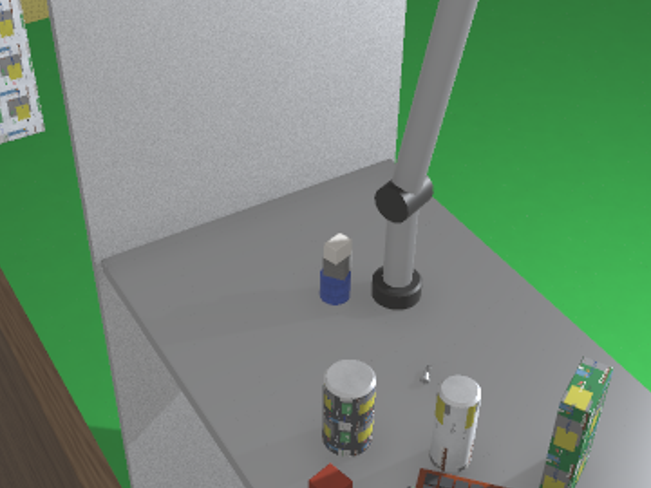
Q: I need to know: is the box at pixel (575, 429) over 60 cm from the camera?
A: yes
Q: How far away does the cylinder at pixel (335, 290) sit from the point where this was shot? Give it in centimeters.
A: 155 cm
Q: the camera and the spot at (539, 436) less than 100 cm apart?
A: no
Q: Of the spot at (516, 403) and the spot at (584, 384), which lies nearer to the camera?
A: the spot at (584, 384)
Q: Is the spot at (283, 346) in excess of 360 cm from the lens?
A: no
Q: Of the spot at (248, 293) and the spot at (577, 465), which lies nearer to the camera?
A: the spot at (577, 465)
Q: Range to the spot at (436, 476)? Give it in centimeters.
A: 131 cm
